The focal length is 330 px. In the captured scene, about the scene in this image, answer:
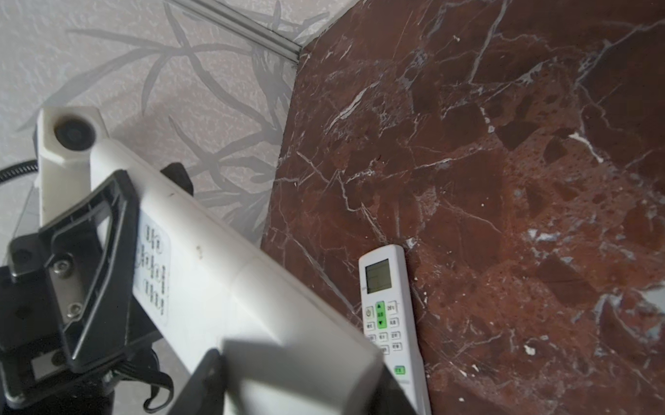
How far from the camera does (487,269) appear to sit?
0.906 feet

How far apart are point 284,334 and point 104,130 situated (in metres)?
0.18

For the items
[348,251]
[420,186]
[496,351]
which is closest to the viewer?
[496,351]

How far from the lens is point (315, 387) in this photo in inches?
2.89

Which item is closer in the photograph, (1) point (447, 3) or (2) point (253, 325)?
(2) point (253, 325)

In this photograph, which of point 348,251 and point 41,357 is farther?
point 348,251

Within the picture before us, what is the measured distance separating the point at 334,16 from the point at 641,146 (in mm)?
552

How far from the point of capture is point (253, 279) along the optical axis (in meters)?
0.09

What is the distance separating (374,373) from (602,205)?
0.717ft

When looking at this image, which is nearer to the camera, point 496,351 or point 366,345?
point 366,345

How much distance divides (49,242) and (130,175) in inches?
2.70

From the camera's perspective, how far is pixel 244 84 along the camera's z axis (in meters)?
0.70

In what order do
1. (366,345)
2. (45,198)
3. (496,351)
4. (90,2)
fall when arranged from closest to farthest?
(366,345) → (45,198) → (496,351) → (90,2)

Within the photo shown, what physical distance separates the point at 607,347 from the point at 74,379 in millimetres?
280

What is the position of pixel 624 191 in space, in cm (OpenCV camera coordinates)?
(17.1, -1.1, 22.2)

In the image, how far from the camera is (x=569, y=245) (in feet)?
0.78

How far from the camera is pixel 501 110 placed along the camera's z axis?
0.29 metres

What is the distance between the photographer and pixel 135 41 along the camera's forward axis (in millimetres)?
575

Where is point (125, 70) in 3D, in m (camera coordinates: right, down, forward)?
(-0.399, -0.248, 0.568)

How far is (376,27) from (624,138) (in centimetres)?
34.2

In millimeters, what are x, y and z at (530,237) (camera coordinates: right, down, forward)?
(136, 18, 256)

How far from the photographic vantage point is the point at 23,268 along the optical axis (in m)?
0.14

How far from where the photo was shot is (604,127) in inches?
9.25
